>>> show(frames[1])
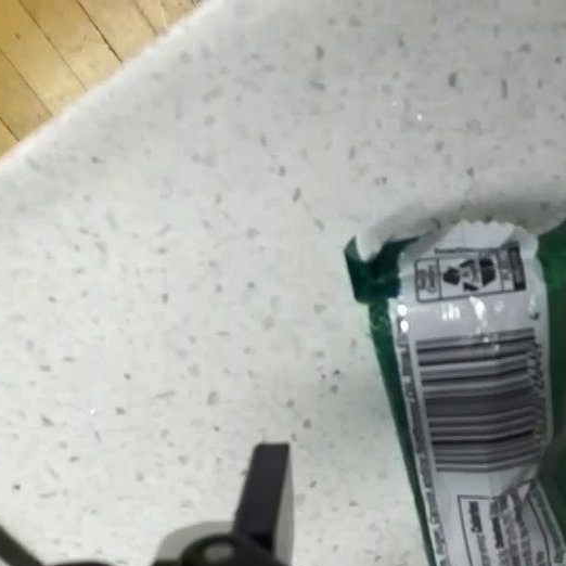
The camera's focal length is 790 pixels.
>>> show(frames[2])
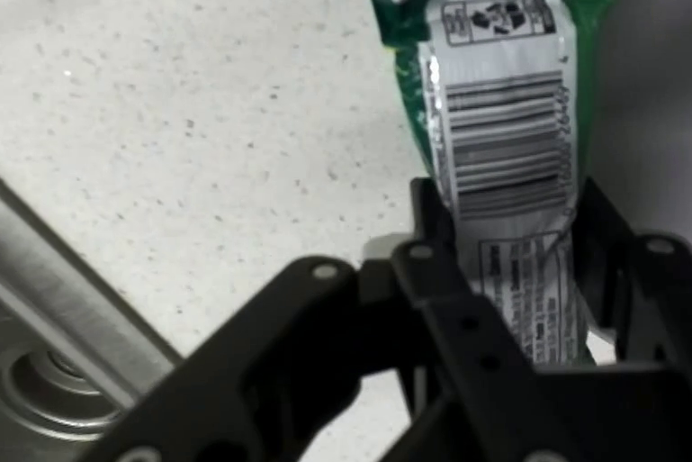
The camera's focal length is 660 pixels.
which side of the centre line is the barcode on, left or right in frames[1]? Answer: Right
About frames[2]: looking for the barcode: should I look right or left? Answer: Right
